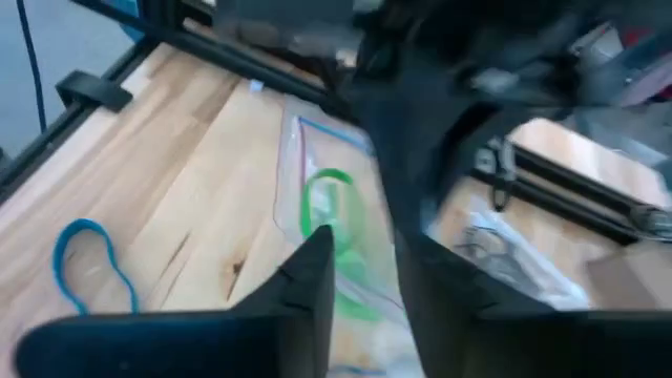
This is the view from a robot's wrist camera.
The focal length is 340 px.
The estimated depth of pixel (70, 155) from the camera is 292 mm.
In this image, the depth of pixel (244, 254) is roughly 296 mm.
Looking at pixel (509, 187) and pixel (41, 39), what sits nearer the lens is pixel (509, 187).
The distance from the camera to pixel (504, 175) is 422 mm.
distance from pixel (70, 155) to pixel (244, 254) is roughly 173 mm
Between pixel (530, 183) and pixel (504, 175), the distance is 53 mm.
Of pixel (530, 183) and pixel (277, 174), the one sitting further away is pixel (530, 183).
